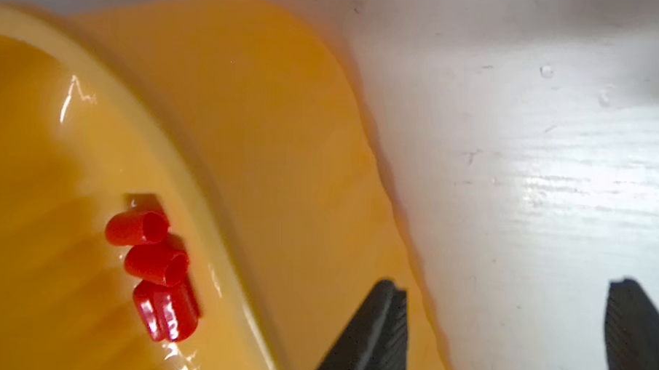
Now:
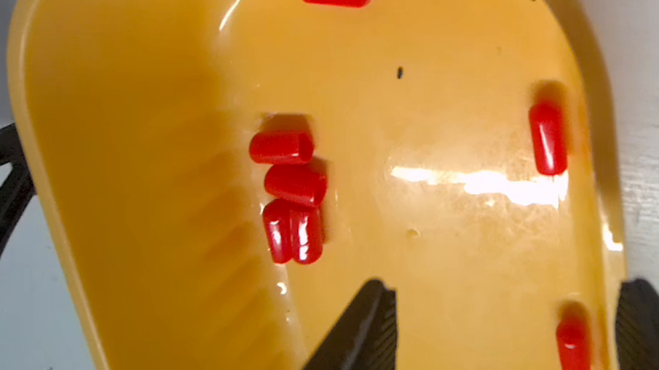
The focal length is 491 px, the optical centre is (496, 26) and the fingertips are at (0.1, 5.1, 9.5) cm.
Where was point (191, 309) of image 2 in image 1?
out of view
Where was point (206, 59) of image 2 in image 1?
[53, 148]
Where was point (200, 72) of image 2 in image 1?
[50, 161]
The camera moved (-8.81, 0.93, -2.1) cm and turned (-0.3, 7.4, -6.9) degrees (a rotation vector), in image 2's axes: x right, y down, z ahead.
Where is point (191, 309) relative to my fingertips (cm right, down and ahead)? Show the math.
In image 1: out of view, so can't triangulate
Estimated depth ~ 17.5 cm
Right of the camera ~ -10.9 cm
Down from the camera ~ 9.5 cm
Offset = (right, down, depth) - fingertips = (-10.9, 9.5, 17.5) - (0.1, 5.1, 9.5) = (-11.0, 4.4, 8.0) cm
Between the fingers? no
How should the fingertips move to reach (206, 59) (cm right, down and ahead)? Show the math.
In image 1: (53, 148)
Lens distortion: small
With the camera's turn undone = (53, 148) rotated by (0.3, -7.4, 6.9) degrees = (-91, 97)
Shift in x = -91 - 206 = -297 px
Pixels from centre = -91 - 496 = -587 px
Depth = (focal length * move right - pixels from centre * move ahead) / shift = (491 * (-8.81) - (-587) * (-2.1)) / (-297) = (-4325.71 - 1232.7) / (-297) = -5558.41 / (-297) = 18.7 cm
Right of the camera = (x - centre x) * depth / focal length = (206 - 496) * 18.7 / 491 = -11.0 cm
Down from the camera = (y - centre y) * depth / focal length = (59 - 26) * 18.7 / 491 = 1.3 cm
Offset = (right, down, depth) - fingertips = (-11.0, 1.3, 18.7) - (0.1, 5.1, 9.5) = (-11.1, -3.8, 9.2) cm
Between the fingers? no
